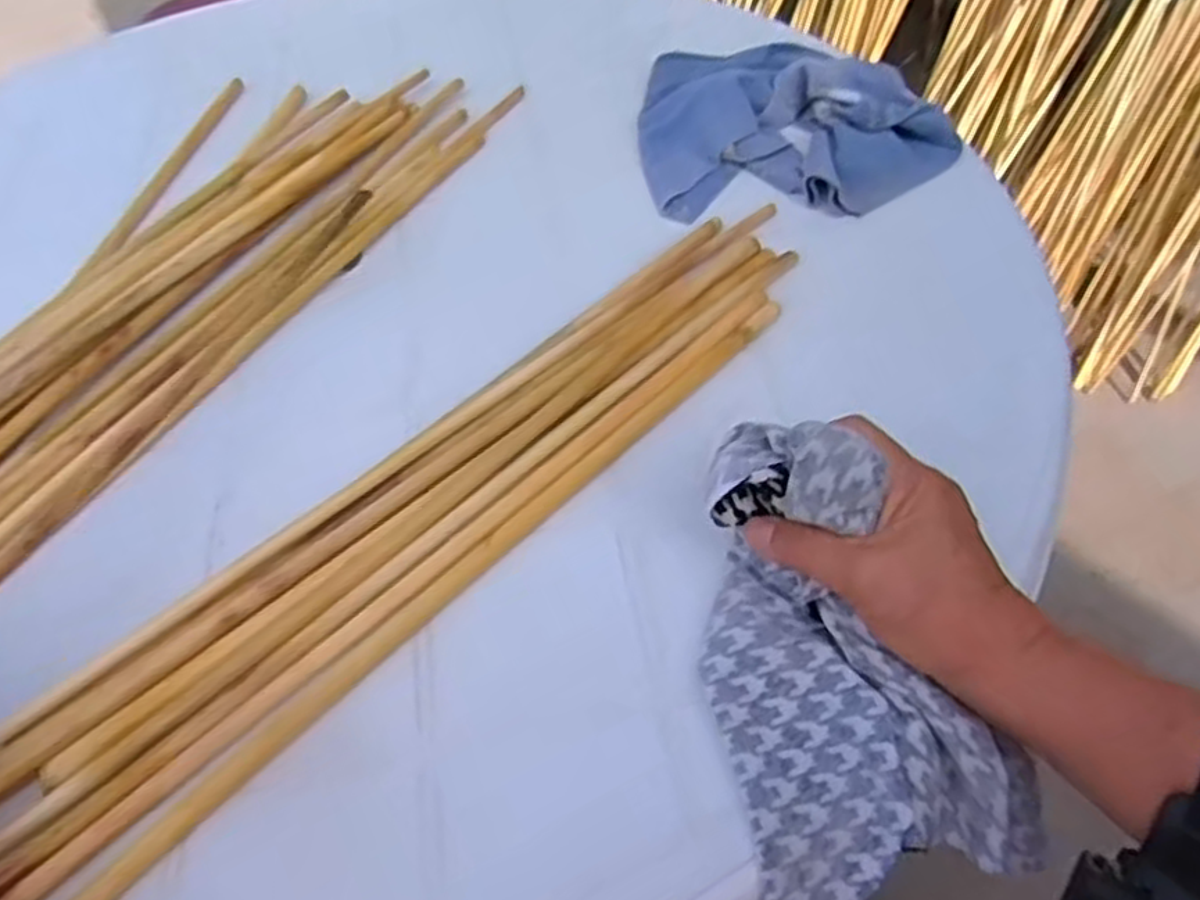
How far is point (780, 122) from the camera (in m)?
0.65
